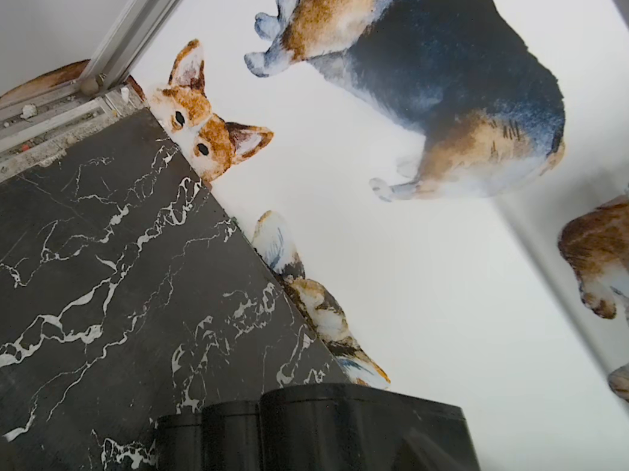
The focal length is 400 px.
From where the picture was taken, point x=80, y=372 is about 0.279 m away.
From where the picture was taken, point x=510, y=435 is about 0.595 m away.
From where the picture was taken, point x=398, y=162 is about 0.459 m away.
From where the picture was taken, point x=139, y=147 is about 0.421 m away.
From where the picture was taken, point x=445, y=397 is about 0.593 m away.
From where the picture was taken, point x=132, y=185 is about 0.392 m away.
